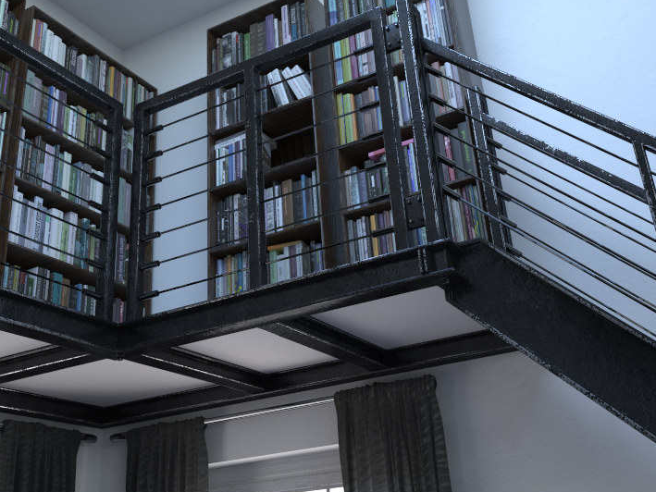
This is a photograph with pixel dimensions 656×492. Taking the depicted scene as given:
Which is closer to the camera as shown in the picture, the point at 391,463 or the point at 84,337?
the point at 84,337

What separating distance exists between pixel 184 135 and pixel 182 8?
72 cm

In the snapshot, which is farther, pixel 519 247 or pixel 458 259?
pixel 519 247

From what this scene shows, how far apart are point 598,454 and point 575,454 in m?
0.07

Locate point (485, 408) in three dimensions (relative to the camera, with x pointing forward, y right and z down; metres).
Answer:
(2.96, 0.56, 0.57)

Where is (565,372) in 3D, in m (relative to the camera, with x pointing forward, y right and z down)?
(2.02, 0.57, 0.30)

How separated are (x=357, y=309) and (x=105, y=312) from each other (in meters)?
0.81

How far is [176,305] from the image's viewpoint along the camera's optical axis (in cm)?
382

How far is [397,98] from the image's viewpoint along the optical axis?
3211 millimetres

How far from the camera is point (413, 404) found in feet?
9.86

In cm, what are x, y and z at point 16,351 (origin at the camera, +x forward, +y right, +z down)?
(283, -107, 36)

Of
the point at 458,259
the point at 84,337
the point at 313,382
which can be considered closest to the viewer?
the point at 458,259

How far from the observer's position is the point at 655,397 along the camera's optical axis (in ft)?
6.24

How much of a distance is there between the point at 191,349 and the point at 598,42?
6.35ft

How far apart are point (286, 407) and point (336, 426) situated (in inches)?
8.2

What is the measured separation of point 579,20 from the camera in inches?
127

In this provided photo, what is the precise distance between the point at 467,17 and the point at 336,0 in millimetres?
580

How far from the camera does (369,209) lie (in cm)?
312

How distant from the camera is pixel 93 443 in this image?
12.0 feet

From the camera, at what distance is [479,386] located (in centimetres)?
300

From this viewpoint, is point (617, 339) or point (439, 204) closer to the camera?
point (617, 339)

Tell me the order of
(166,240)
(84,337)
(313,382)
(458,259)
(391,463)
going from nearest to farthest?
(458,259)
(84,337)
(391,463)
(313,382)
(166,240)

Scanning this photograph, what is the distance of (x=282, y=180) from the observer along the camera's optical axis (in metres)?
3.48
